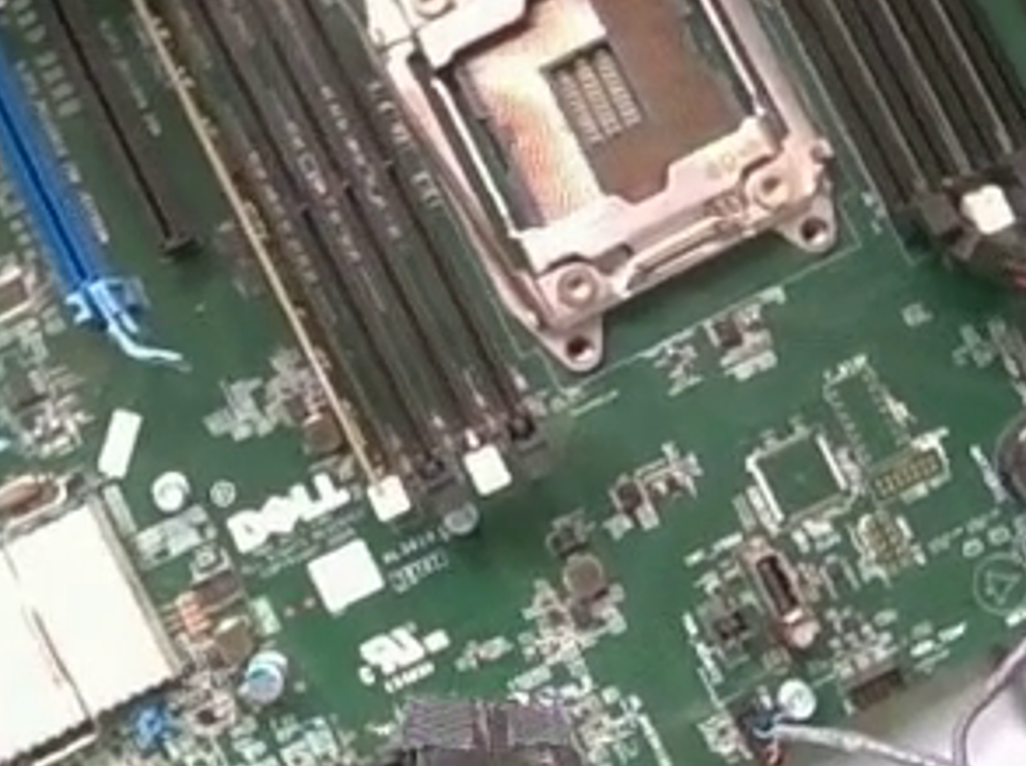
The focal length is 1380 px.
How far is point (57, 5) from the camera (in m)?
0.297
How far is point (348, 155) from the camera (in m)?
0.299
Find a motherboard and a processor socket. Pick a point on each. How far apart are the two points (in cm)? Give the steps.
Motherboard: pixel (327, 148), depth ≈ 29.7 cm
Processor socket: pixel (586, 75), depth ≈ 29.7 cm
Gap in the image plane ≈ 5.8 cm
Depth gap = 29.7 − 29.7 = 0.0 cm
Straight-line distance = √(gap in the image plane² + depth gap²) = √(5.8² + 0.0²) = 5.8 cm
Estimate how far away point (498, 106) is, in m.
0.297
